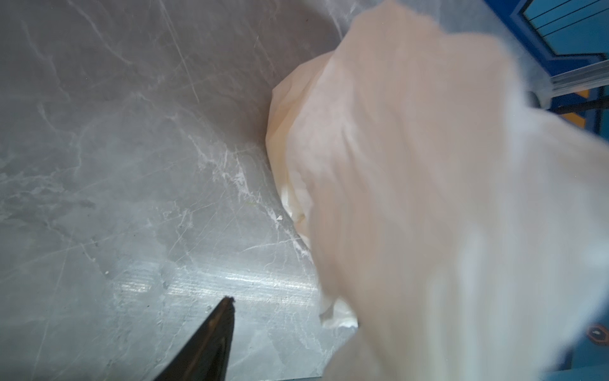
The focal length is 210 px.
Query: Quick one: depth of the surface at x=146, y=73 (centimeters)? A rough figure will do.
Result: approximately 22 cm
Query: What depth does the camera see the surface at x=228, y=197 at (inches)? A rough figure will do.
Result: approximately 10 in
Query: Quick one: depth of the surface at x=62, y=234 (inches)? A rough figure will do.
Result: approximately 8 in
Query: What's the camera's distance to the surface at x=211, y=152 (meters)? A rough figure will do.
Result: approximately 0.24 m
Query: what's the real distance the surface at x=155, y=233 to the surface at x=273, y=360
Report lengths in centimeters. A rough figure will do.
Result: approximately 21 cm
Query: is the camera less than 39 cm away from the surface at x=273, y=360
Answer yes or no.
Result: yes
